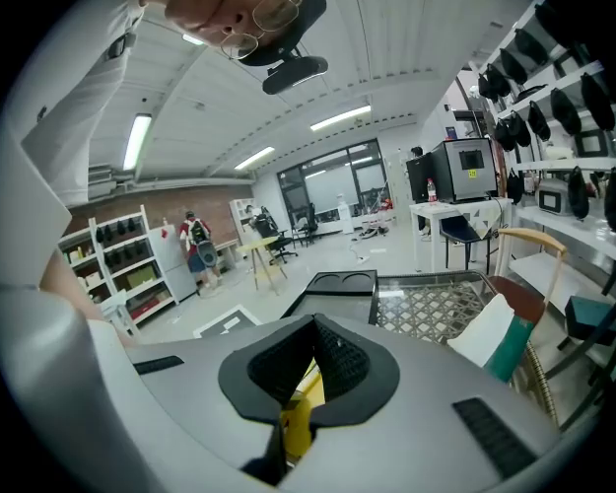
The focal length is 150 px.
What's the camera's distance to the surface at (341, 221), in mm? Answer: 4221
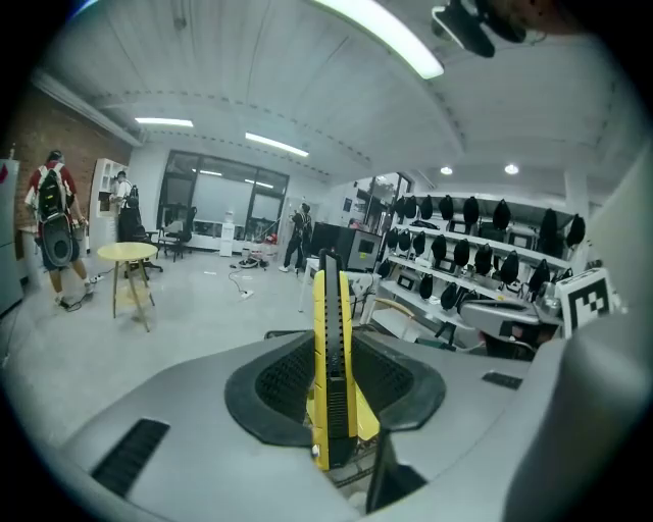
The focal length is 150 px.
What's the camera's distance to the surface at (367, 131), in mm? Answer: 2037
